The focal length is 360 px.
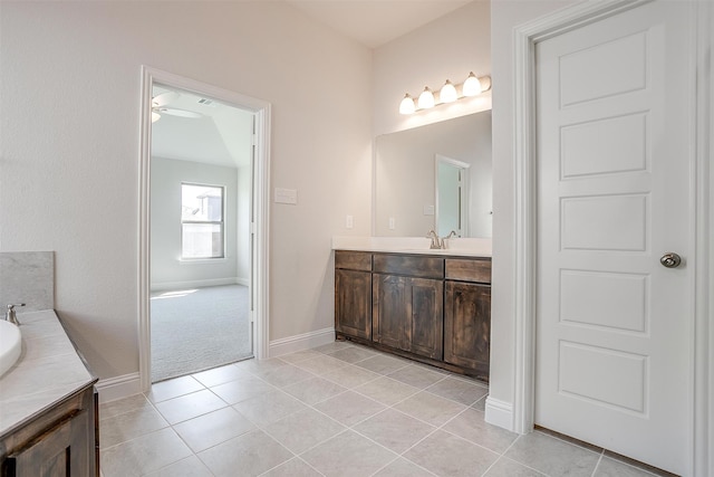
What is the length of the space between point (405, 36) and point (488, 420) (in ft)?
10.6

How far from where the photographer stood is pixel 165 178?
20.8 feet

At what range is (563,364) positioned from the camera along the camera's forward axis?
175 centimetres

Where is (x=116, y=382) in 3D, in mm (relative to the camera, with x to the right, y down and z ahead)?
(-1414, 846, 2115)

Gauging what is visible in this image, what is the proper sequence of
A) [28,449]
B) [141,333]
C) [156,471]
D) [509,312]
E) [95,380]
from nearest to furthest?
1. [28,449]
2. [95,380]
3. [156,471]
4. [509,312]
5. [141,333]

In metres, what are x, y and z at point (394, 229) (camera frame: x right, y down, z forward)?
(0.37, -0.09, 3.53)

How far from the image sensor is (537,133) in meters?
1.82

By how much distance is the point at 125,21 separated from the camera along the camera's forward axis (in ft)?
7.00

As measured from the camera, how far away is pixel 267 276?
2824 mm

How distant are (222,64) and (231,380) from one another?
220 cm

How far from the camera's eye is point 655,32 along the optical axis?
1.51 metres

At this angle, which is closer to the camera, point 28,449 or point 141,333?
point 28,449

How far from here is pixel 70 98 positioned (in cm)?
197

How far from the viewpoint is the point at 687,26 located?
1424 millimetres

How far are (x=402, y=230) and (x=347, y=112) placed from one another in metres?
1.25

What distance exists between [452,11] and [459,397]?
2.99 metres

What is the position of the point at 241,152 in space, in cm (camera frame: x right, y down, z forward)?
(-207, -154, 646)

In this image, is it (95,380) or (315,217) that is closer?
(95,380)

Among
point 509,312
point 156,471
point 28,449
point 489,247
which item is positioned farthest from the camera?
point 489,247

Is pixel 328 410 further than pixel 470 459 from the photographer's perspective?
Yes

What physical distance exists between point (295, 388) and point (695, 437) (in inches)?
76.1

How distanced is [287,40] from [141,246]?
1979 millimetres

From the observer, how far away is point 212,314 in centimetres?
438
